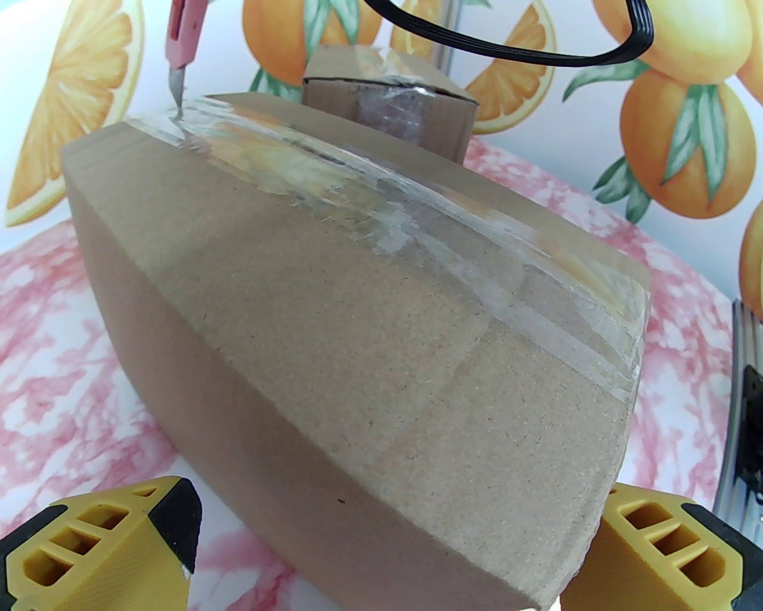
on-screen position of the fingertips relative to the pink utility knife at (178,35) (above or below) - Below
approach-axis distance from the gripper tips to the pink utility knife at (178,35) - 4.2 inches
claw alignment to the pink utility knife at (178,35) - Left: 2.9 inches and up: 5.1 inches
